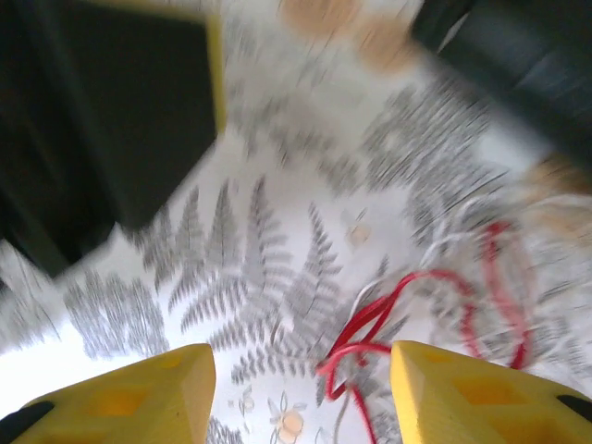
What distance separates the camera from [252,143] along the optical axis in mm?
185

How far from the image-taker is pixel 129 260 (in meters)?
0.20

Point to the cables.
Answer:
(424, 275)

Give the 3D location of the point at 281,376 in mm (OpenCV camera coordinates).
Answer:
(-9, 77, 180)

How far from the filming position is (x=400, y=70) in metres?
0.17

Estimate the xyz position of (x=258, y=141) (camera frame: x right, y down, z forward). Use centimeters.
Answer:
(-2.1, -4.1, 18.4)

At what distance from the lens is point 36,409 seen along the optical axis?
0.205ft

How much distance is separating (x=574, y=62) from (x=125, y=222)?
0.460 ft

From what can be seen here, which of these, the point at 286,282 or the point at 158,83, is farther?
the point at 286,282

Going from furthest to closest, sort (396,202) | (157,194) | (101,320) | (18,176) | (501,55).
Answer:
(101,320)
(396,202)
(501,55)
(157,194)
(18,176)

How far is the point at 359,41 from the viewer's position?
6.77 inches

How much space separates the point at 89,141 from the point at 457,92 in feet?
0.49

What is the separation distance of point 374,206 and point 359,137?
3.4cm

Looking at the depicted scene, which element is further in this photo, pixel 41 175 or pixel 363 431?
pixel 363 431

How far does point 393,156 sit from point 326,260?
58 mm

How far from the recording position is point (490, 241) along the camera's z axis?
15.6 cm

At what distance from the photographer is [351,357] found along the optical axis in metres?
0.17

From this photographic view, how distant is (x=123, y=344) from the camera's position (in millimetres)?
204
